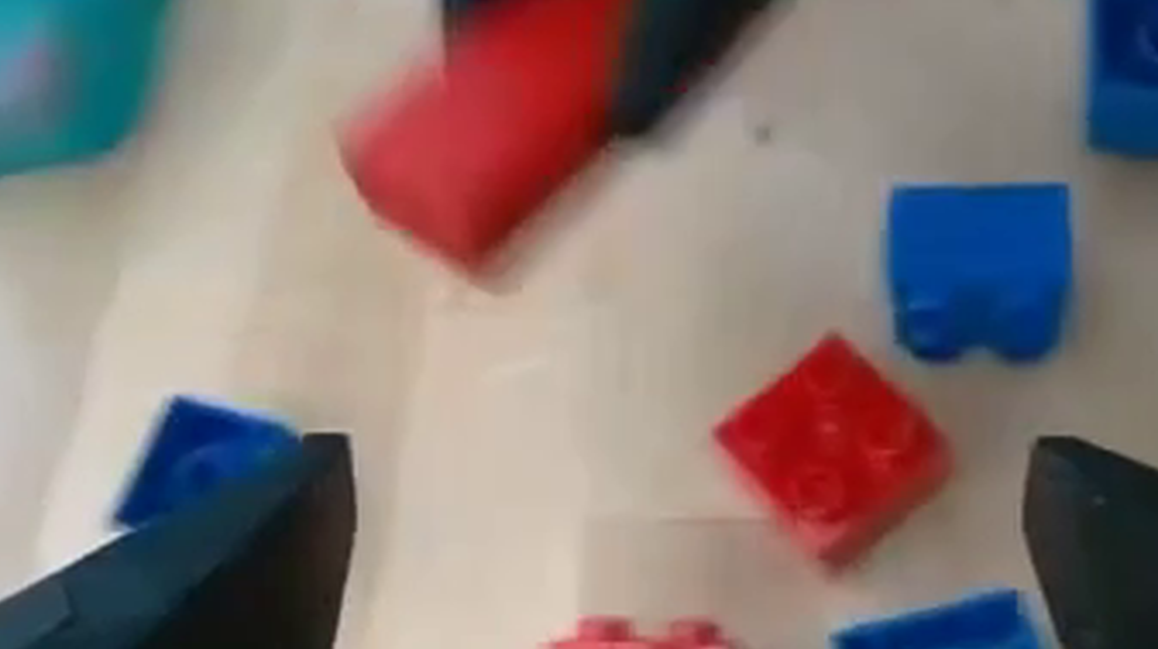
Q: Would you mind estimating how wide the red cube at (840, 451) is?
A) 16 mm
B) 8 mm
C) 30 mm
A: C)
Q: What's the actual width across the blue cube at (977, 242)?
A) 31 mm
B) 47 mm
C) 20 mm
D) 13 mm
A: A)
